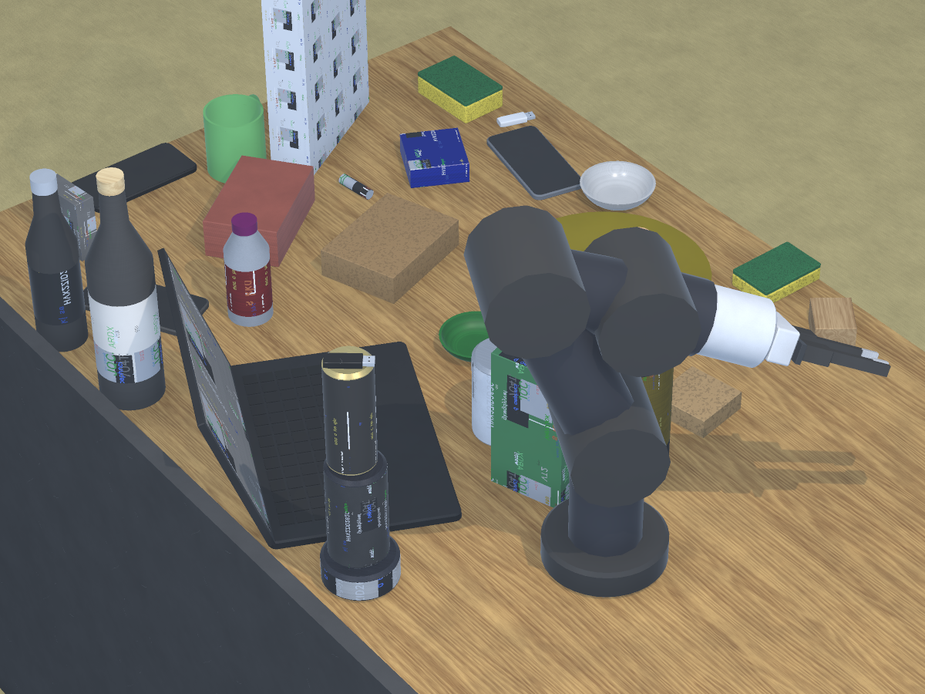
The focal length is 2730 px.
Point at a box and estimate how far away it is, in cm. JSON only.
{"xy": [264, 198], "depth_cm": 335.8}
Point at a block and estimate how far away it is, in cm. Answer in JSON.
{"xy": [833, 319], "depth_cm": 319.1}
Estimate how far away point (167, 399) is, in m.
3.139
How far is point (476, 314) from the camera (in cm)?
322.7
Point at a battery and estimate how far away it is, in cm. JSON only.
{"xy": [356, 186], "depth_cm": 344.7}
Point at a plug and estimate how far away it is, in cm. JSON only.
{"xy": [515, 119], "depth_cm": 357.2}
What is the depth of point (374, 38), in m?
4.889
